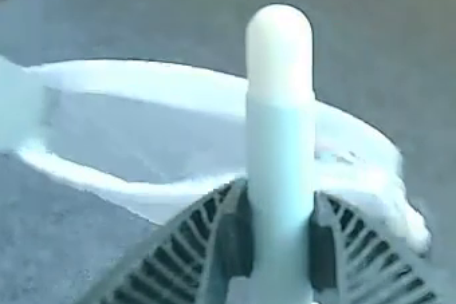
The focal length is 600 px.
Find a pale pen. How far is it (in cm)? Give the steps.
Pixel: (279, 142)
Edge pixels: (251, 206), (313, 206)
Span in pixels = 313 - 251 = 62 px
Real span: about 1.3 cm
Depth = focal length * real span / span in pixels = 600 * 1.3 / 62 = 12.6 cm
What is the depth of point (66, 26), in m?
0.55
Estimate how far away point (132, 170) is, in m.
0.22
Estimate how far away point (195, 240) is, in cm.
11.0
